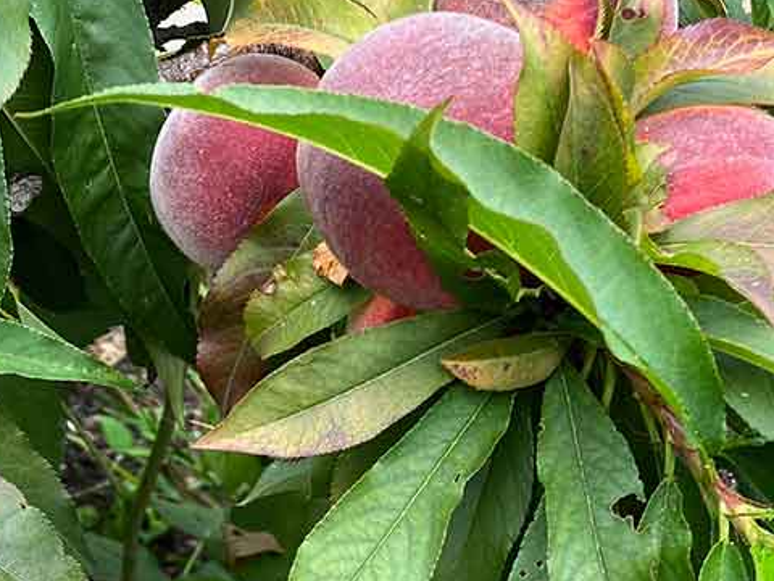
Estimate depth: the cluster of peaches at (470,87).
51.8 centimeters

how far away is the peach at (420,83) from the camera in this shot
51.9 centimeters

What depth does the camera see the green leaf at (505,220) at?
46.9 centimeters

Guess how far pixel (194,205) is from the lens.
58.6 centimeters

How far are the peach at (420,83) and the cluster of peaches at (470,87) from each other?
1.2 centimeters

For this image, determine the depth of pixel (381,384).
53.4 centimeters

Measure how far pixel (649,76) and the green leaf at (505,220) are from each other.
8.0 centimeters

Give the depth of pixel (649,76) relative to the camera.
52.8 centimeters

